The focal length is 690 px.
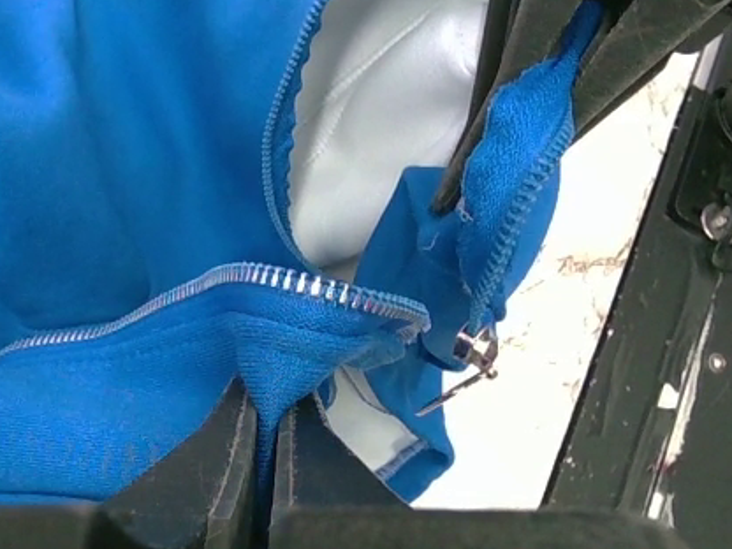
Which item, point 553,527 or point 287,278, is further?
point 287,278

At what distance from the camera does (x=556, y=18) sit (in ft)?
0.52

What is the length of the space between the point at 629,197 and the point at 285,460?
444mm

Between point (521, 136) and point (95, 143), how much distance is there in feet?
0.64

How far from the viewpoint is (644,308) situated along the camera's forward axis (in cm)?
46.8

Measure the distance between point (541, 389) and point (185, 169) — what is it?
10.00 inches

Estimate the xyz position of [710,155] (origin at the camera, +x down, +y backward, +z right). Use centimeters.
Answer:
(-8.3, -50.7, 24.0)

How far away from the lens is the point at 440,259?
190 mm

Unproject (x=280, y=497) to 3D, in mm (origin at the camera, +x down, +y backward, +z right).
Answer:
(27, -83, -10)

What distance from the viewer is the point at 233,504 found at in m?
0.08

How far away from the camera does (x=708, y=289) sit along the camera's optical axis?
1.589 ft

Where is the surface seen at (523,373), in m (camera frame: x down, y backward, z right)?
(0.062, -0.433, 0.096)

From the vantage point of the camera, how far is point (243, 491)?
0.287 feet

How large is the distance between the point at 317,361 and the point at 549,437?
342 mm

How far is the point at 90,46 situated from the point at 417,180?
0.19 m

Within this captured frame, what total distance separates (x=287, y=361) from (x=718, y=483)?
0.42m

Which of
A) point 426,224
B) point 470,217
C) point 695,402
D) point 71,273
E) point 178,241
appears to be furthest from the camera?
point 695,402

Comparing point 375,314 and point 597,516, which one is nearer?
point 597,516

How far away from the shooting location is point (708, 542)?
43.4 centimetres

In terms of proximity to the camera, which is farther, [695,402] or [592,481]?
[695,402]

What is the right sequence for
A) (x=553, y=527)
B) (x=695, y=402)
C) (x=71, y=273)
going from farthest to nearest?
(x=695, y=402) > (x=71, y=273) > (x=553, y=527)

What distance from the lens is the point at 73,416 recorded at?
154mm

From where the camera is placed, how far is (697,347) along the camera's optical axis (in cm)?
47.0
